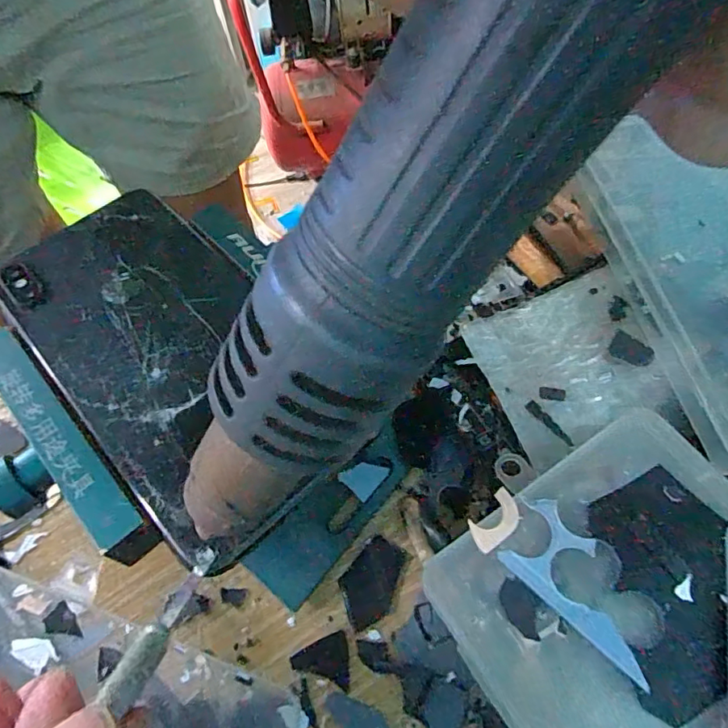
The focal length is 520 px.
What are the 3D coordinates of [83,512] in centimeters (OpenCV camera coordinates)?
(-8.4, 4.4, 15.6)

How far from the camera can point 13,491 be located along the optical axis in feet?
0.56

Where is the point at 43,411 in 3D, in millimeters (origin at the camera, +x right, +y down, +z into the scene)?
(-107, 16, 174)

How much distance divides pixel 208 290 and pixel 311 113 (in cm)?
106.3

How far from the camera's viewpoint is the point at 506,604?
0.16 metres

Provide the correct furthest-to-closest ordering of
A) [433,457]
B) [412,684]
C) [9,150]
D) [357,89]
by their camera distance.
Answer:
[357,89] → [9,150] → [433,457] → [412,684]

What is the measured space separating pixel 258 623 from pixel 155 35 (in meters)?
0.47

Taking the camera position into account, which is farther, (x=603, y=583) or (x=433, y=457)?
(x=433, y=457)

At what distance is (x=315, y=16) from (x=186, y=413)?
3.646 feet

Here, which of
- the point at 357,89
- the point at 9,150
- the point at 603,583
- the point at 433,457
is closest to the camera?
the point at 603,583

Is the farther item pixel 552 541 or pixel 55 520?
pixel 55 520

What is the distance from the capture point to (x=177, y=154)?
0.52 m

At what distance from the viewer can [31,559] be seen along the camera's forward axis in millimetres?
218

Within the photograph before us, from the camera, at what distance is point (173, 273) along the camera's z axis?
0.20 m

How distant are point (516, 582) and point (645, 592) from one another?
0.121ft

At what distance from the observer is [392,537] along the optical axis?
215mm

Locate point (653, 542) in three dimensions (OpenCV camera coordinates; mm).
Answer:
(88, 55, 160)

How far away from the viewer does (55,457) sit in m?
0.17

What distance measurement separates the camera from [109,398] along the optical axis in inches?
6.94

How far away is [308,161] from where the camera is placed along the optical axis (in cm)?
117.4

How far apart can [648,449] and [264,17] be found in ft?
4.67

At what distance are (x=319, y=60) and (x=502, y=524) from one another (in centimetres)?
114.2
